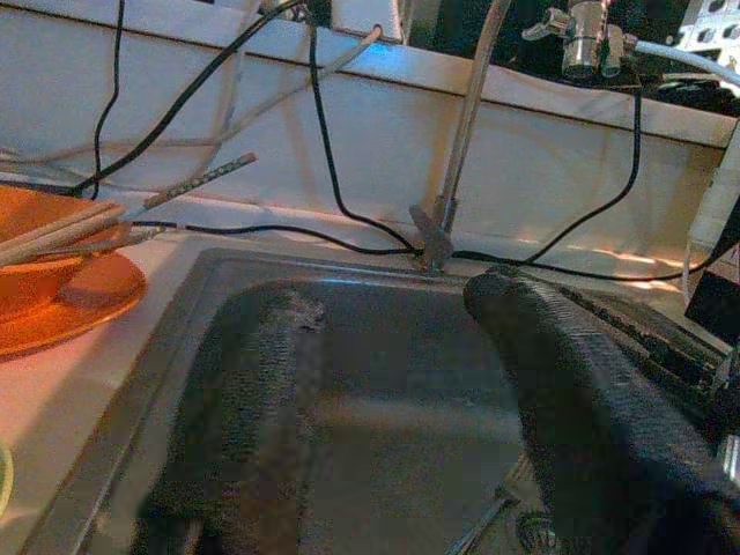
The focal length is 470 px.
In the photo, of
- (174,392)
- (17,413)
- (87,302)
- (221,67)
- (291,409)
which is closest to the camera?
(291,409)

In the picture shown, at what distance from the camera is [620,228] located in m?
0.628

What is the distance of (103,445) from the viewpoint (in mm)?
228

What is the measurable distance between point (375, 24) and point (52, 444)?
0.426m

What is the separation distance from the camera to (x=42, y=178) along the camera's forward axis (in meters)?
0.468

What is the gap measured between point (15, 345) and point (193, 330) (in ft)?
0.349

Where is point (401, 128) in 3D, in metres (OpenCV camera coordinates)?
(0.031, -0.167, 0.519)

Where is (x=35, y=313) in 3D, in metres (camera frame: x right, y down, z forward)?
(-0.229, 0.024, 0.313)

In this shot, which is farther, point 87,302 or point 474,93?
point 474,93

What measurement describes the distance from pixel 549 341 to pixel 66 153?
53.4 centimetres

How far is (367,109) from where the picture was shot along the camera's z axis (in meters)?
0.504

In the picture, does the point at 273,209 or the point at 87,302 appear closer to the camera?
the point at 87,302

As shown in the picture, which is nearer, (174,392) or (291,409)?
(291,409)

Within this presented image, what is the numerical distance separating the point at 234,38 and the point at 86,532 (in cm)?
42.1

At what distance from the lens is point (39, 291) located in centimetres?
30.4

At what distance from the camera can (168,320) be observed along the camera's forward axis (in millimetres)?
350

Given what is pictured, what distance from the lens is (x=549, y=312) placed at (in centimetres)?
7.8

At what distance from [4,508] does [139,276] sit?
21.7 cm

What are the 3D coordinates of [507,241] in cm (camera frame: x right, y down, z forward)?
(17.3, -4.8, 60.5)

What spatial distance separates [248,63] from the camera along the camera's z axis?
0.464 m

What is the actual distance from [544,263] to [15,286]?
0.557m

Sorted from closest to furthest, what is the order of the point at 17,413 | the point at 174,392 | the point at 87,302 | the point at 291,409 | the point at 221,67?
the point at 291,409, the point at 17,413, the point at 174,392, the point at 87,302, the point at 221,67

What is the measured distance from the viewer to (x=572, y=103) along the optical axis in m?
0.529
